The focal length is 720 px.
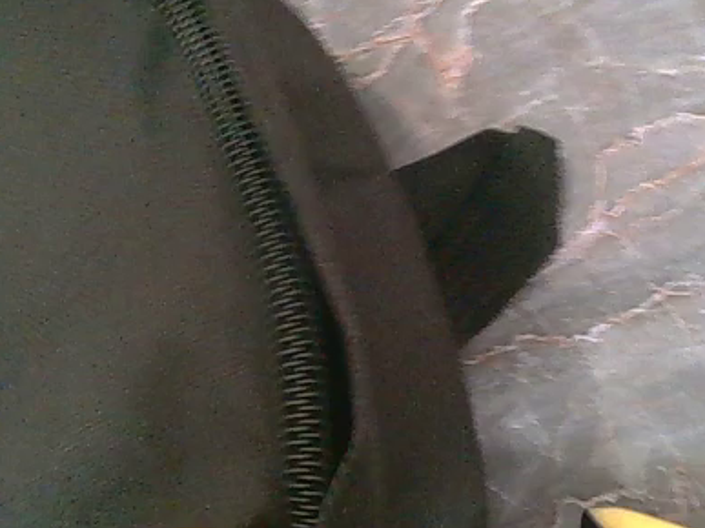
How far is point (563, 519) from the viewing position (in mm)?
161

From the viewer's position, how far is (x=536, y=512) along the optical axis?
6.45 inches

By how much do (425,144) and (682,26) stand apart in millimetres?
70

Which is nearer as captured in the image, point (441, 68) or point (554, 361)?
point (554, 361)

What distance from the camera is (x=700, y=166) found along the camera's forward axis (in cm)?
16.2

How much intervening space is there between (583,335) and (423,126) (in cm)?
7.1

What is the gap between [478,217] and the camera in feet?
0.585

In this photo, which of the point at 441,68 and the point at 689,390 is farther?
the point at 441,68

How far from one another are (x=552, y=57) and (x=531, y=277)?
58 millimetres

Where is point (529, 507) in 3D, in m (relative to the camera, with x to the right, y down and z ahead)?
(0.042, 0.057, 0.165)

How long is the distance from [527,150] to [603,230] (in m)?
0.028

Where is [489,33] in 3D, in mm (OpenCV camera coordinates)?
(37, -62, 193)

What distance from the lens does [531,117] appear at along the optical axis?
18.3 cm

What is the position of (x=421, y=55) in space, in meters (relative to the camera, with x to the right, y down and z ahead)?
(0.020, -0.058, 0.201)

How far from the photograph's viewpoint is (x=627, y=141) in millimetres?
171

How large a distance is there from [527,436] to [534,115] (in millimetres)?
81

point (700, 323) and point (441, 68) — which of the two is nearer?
point (700, 323)

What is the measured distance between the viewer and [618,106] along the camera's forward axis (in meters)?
0.174

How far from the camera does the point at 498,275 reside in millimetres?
176

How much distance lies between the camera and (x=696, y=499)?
5.89 inches

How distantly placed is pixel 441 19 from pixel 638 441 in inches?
4.85
